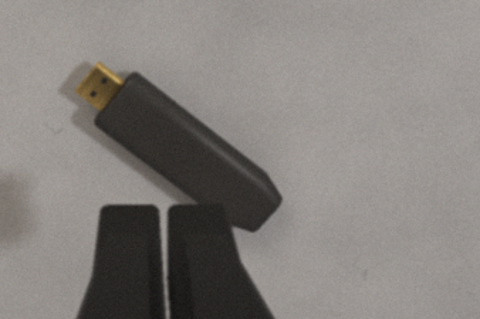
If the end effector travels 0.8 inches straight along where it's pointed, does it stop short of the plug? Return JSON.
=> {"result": true}
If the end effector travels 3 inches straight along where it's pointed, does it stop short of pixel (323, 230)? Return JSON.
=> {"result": false}
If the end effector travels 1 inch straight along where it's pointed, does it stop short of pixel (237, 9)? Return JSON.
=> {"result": true}
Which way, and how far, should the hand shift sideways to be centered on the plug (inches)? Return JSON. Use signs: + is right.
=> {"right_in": 0.2}
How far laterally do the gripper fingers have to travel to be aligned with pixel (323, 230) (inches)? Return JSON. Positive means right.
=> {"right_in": 1.5}
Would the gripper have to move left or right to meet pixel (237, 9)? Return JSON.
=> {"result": "right"}
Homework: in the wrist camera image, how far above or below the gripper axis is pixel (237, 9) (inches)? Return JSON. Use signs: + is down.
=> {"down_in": -1.2}
